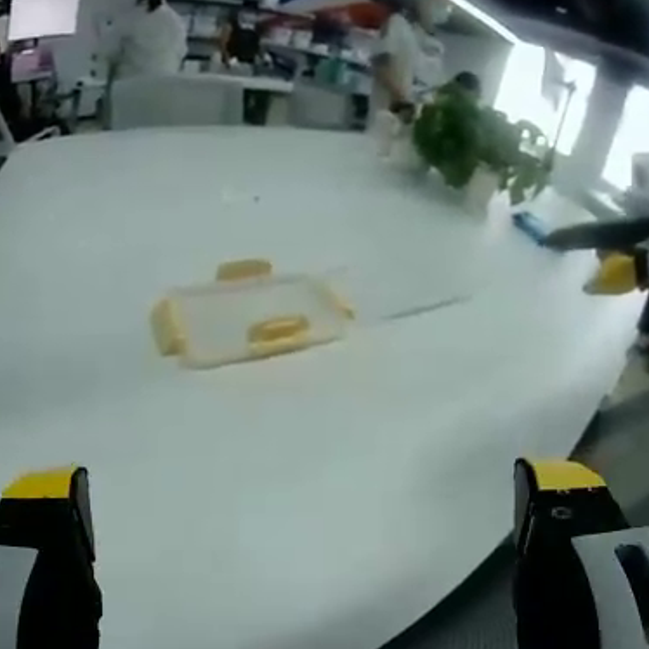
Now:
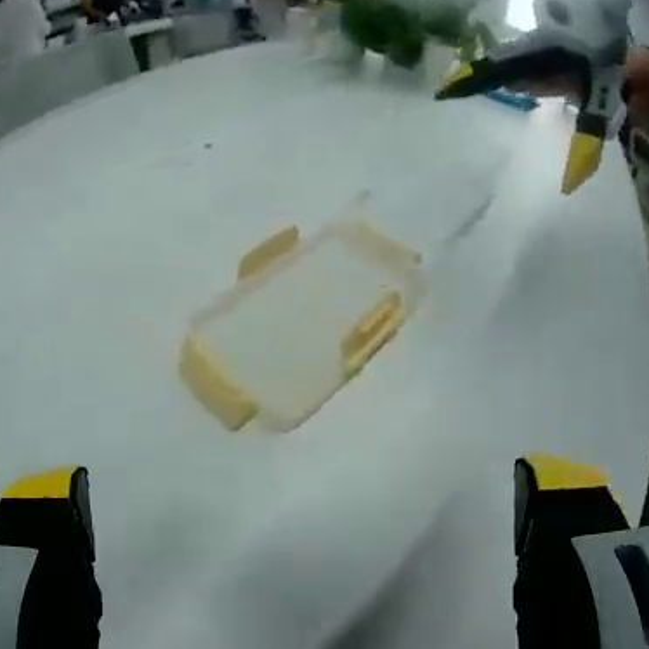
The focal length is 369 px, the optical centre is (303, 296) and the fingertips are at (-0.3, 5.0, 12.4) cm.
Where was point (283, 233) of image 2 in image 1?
[259, 260]
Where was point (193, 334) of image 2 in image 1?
[169, 299]
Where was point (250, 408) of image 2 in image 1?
[179, 347]
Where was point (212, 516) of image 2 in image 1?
[120, 394]
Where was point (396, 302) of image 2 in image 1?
[303, 324]
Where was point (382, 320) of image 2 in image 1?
[288, 329]
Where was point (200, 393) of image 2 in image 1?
[156, 330]
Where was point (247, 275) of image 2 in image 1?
[223, 279]
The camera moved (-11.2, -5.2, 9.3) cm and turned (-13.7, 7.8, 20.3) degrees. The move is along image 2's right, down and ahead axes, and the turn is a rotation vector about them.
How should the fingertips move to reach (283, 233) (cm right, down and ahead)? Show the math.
Match in image 1: (259, 260)
Lens distortion: small
Without the rotation = (259, 260) rotated by (13.7, -7.8, -20.3) degrees = (177, 195)
Disparity in x = 177 − 283 = -106 px
Pixels from centre = 177 − 303 = -126 px
Depth = (focal length × move right − pixels from centre × move ahead) / disparity = (369 × (-11.2) − (-126) × 9.3) / (-106) = (-4132.8 − (-1171.8)) / (-106) = -2961 / (-106) = 27.9 cm
Right of the camera = (x − centre x) × depth / focal length = (283 − 303) × 27.9 / 369 = -1.5 cm
Down from the camera = (y − centre y) × depth / focal length = (233 − 296) × 27.9 / 369 = -4.8 cm
From the fingertips = (right, down, depth) − fingertips = (-1.5, -4.8, 27.9) − (-0.3, 5.0, 12.4) = (-1.2, -9.8, 15.5) cm
Between the fingers? no
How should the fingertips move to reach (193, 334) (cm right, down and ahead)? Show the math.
Match in image 1: (169, 299)
Lens distortion: small
Without the rotation = (169, 299) rotated by (13.7, -7.8, -20.3) degrees = (102, 268)
Disparity in x = 102 − 193 = -91 px
Pixels from centre = 102 − 303 = -201 px
Depth = (focal length × move right − pixels from centre × move ahead) / disparity = (369 × (-11.2) − (-201) × 9.3) / (-91) = (-4132.8 − (-1869.3)) / (-91) = -2263.5 / (-91) = 24.9 cm
Right of the camera ≈ -7.7 cm
Down from the camera ≈ 2.6 cm
From the fingertips = (right, down, depth) − fingertips = (-7.7, 2.6, 24.9) − (-0.3, 5.0, 12.4) = (-7.4, -2.4, 12.5) cm
Between the fingers? no
